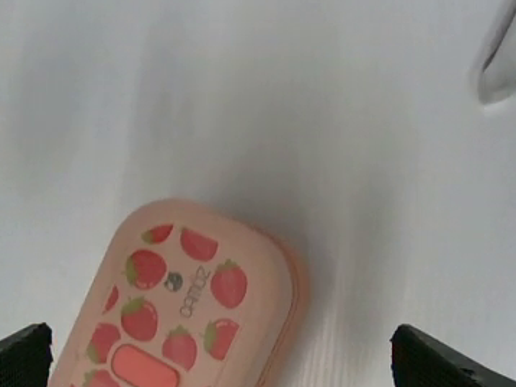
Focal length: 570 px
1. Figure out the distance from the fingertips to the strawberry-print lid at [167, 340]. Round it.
16cm
